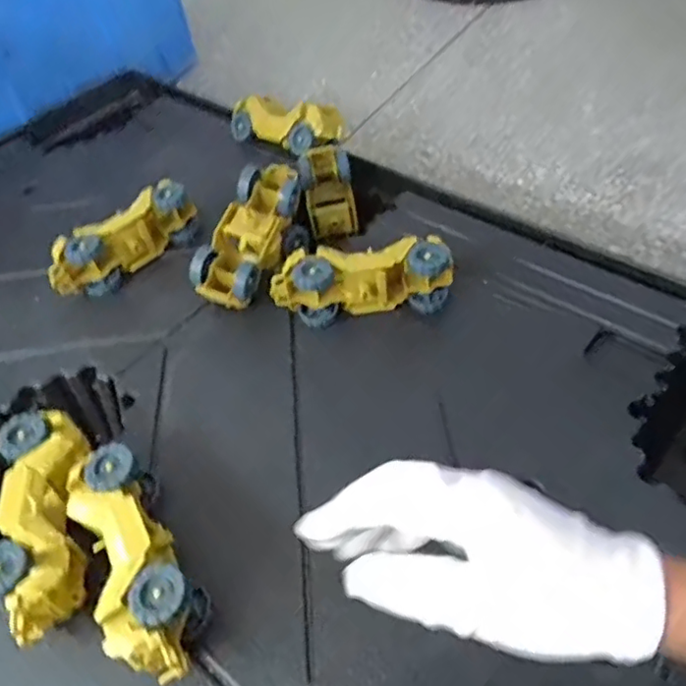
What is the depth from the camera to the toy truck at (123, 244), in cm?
70.1
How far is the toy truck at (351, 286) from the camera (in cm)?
62.3
